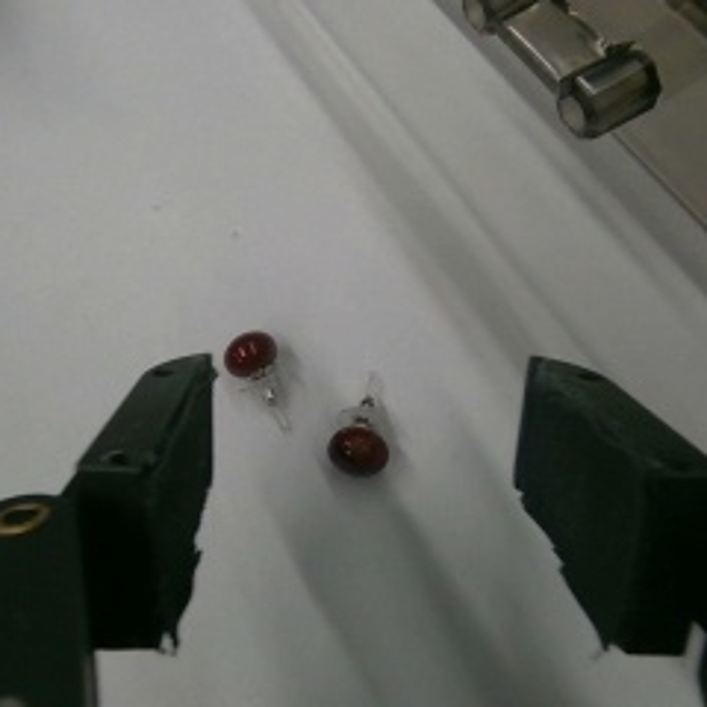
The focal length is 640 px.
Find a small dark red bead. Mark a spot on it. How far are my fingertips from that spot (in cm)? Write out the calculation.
Where the fingertips would meet: pixel (353, 390), depth ~ 11.2 cm
Small dark red bead: pixel (357, 446), depth ~ 11.9 cm
Forward = object depth - fingertip depth = 11.9 - 11.2 = 0.7 cm
Right of the fingertips ~ 0.1 cm
Down from the fingertips ~ 1.1 cm
Distance = sqrt(forward**2 + right**2 + down**2) = sqrt(0.7**2 + 0.1**2 + 1.1**2) = 1.3 cm
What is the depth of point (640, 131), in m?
0.094
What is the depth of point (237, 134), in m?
0.162
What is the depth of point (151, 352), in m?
0.144
